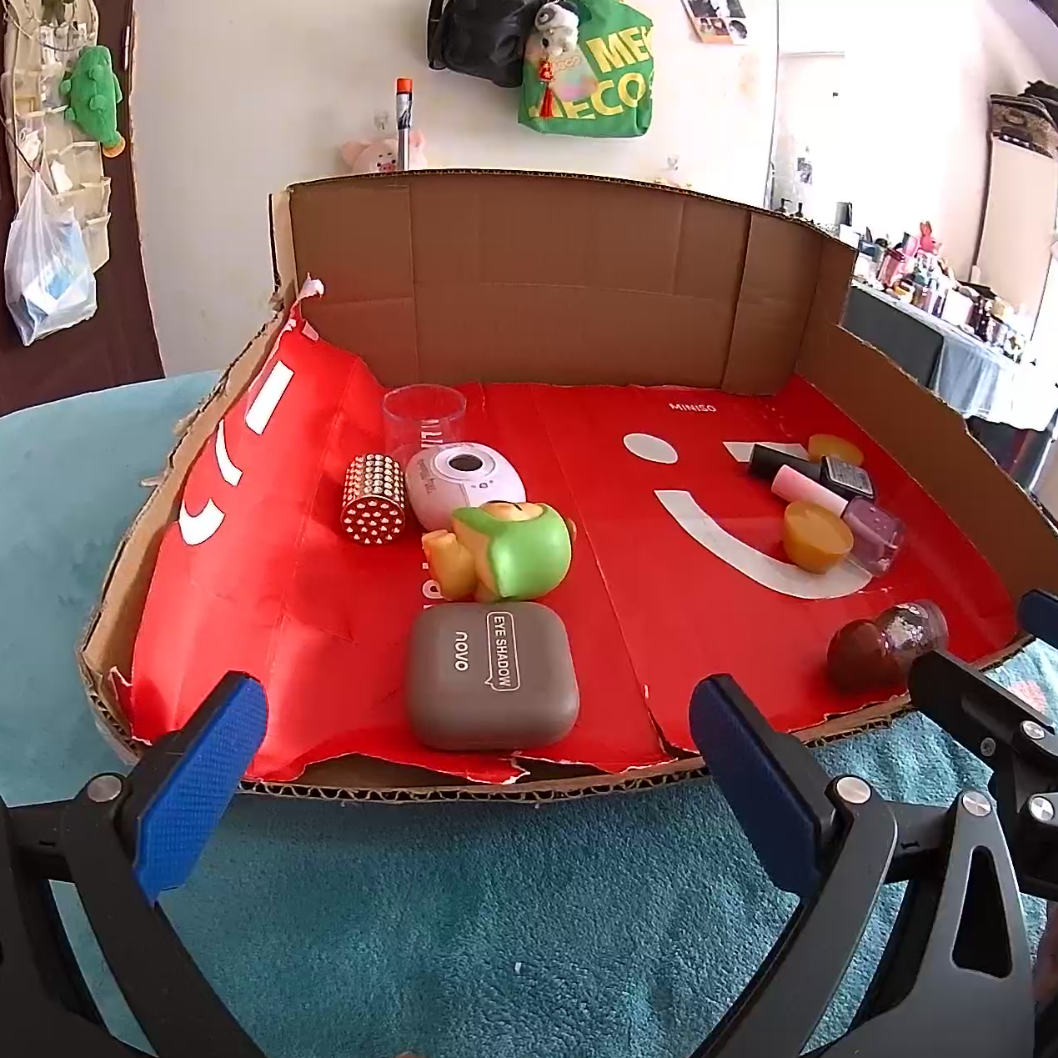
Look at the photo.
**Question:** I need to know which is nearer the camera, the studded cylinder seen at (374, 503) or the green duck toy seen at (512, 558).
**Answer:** The green duck toy

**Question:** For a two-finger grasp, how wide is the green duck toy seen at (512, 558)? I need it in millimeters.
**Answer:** About 32 mm

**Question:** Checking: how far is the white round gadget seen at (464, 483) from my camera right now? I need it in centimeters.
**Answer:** About 19.7 cm

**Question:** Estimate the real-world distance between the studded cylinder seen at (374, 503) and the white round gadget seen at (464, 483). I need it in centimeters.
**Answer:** About 3.5 cm

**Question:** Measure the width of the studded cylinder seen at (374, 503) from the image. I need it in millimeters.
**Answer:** About 25 mm

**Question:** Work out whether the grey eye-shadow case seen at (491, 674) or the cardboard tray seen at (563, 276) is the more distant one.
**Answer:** The cardboard tray

